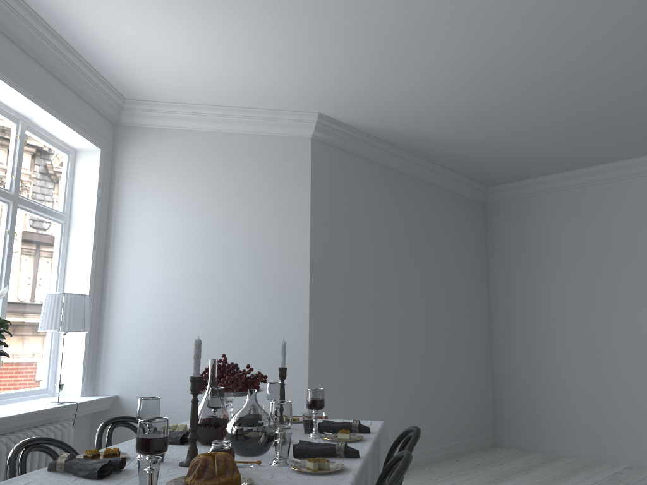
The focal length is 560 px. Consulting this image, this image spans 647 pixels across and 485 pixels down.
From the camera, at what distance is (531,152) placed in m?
6.16

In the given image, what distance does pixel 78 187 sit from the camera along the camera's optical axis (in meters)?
4.71

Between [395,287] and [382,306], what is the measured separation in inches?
12.4

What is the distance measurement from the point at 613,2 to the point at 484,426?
5146 millimetres

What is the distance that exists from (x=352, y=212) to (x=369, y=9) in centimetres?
232

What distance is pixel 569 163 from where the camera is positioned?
6534 millimetres

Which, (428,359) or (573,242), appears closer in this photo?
(428,359)

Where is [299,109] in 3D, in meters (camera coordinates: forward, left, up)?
(5.07, 0.22, 1.20)

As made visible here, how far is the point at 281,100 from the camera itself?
4.89m

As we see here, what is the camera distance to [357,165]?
5.71 meters

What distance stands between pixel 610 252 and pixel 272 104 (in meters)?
4.28

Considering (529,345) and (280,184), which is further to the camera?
(529,345)

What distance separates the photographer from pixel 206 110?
5.00m

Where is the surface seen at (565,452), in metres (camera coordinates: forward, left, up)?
(6.50, -2.81, -2.44)

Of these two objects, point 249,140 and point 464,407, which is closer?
point 249,140

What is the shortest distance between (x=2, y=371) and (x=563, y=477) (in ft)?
16.4

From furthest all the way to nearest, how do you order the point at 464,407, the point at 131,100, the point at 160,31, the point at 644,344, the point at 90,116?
the point at 464,407, the point at 644,344, the point at 131,100, the point at 90,116, the point at 160,31

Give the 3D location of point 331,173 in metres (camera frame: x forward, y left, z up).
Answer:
(5.39, -0.08, 0.67)

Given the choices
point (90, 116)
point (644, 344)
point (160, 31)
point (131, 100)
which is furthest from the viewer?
point (644, 344)

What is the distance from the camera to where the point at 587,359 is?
6.50m

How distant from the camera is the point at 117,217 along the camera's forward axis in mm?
4832

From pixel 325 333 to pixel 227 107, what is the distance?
222cm

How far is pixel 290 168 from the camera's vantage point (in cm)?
515
